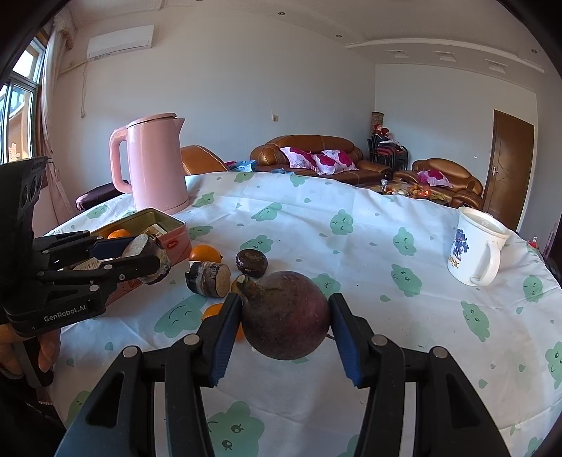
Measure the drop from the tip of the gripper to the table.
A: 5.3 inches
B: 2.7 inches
B
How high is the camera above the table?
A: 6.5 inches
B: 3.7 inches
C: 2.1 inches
A
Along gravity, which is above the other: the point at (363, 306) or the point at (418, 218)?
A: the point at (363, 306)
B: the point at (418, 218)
B
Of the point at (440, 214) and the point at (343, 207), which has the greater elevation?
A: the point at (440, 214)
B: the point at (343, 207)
A
